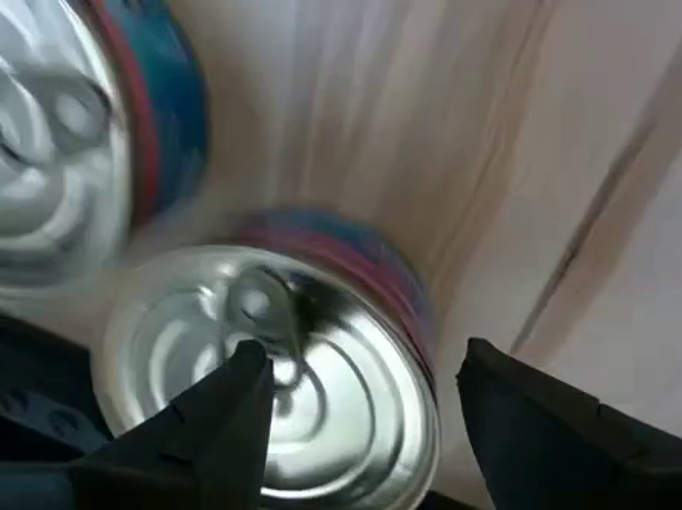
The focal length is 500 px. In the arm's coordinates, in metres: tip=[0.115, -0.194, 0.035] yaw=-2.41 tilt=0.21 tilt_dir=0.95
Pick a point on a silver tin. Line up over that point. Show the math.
Silver tin: pixel (337, 406)
Going straight down, the gripper lands at: (367, 358)
Error right in the picture ≈ -0.007 m
Error up in the picture ≈ -0.015 m
Picture right, in the arm's axes = (cos(yaw), sin(yaw)) = (cos(-2.41), sin(-2.41)) = (-0.744, -0.668)
Picture up, in the arm's axes = (-sin(yaw), cos(yaw)) = (0.668, -0.744)
Move = error right · picture right + error up · picture up = -0.007 · (-0.744, -0.668) + (-0.015) · (0.668, -0.744) = (-0.005, 0.016) m
Goal = tip + move = (0.115, -0.194) + (-0.005, 0.016) = (0.110, -0.178) m
Distance to move = √((-0.005)² + 0.016²) = 0.017 m
Lined up to begin with (within 0.02 m)? 0.017 < 0.02, so yes
